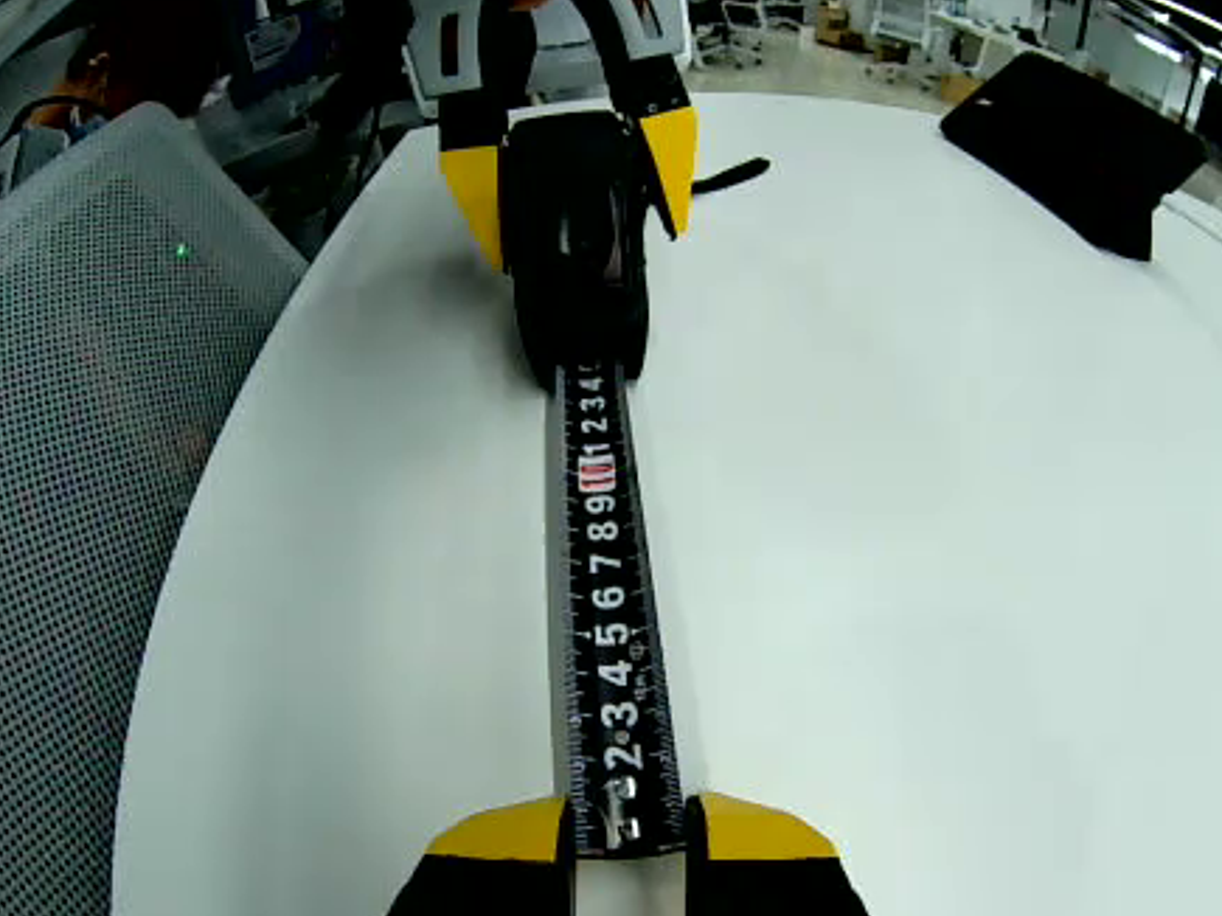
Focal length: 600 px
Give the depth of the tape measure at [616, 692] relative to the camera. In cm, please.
Somewhere near 13 centimetres.
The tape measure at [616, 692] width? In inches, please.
Around 1 inch, I'd say.
